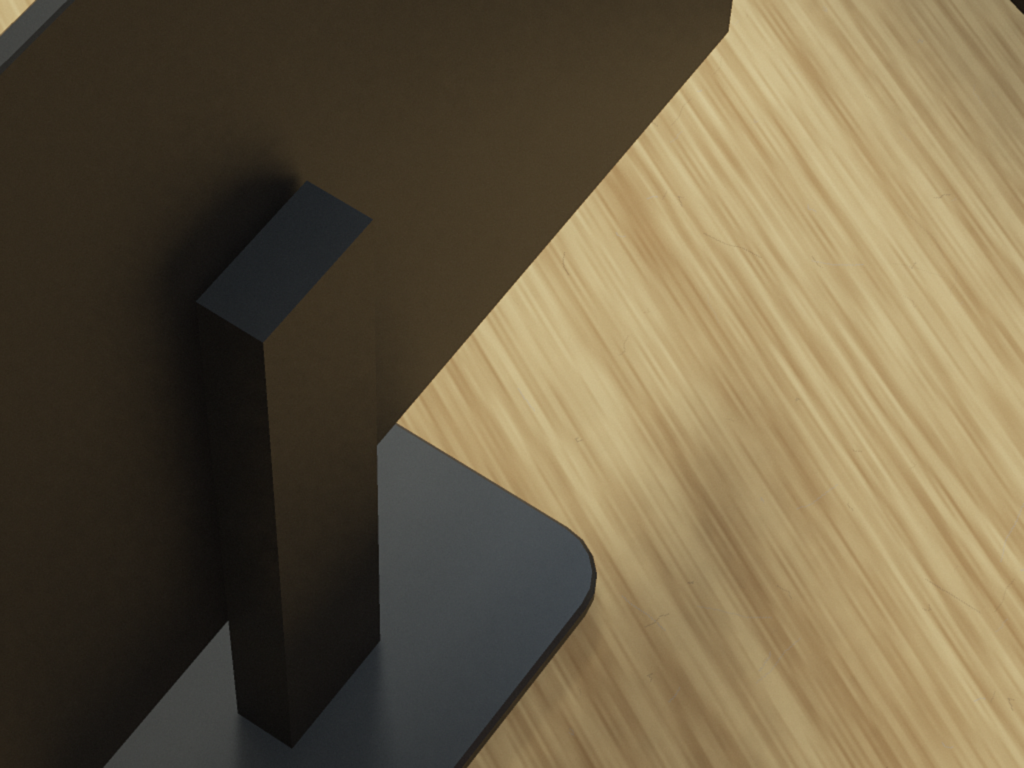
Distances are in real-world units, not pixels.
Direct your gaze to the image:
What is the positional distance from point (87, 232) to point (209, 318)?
9.2 cm

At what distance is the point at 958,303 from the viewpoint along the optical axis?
1.284 metres

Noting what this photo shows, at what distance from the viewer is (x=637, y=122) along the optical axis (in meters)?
1.217

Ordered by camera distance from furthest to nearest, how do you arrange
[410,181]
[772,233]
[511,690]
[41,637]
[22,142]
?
1. [772,233]
2. [511,690]
3. [410,181]
4. [41,637]
5. [22,142]

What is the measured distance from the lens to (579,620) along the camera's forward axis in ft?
3.921

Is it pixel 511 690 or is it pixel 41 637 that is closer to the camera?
pixel 41 637

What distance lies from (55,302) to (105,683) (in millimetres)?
216

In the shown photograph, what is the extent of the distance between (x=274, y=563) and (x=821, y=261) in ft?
1.121

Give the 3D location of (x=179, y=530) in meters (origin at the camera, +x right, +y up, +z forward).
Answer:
(-0.108, -0.048, 1.025)

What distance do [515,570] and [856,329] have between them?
0.183 metres

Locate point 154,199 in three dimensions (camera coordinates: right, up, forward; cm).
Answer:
(-10.0, 5.1, 88.0)

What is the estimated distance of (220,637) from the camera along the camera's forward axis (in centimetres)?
118.1

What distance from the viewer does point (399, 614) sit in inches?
46.79

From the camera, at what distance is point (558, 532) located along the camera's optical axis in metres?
1.210

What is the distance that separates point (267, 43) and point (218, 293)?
86mm

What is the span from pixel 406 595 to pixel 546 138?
18.5cm

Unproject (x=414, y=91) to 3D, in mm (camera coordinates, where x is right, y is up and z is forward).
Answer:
(-31, 93, 1004)

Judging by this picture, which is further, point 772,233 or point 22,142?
point 772,233

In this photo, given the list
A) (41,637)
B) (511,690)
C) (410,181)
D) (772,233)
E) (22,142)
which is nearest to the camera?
(22,142)

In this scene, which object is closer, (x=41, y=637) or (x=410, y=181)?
(x=41, y=637)

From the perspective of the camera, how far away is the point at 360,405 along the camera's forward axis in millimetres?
1030

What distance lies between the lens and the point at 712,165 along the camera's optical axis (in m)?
1.319

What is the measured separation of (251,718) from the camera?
45.65 inches
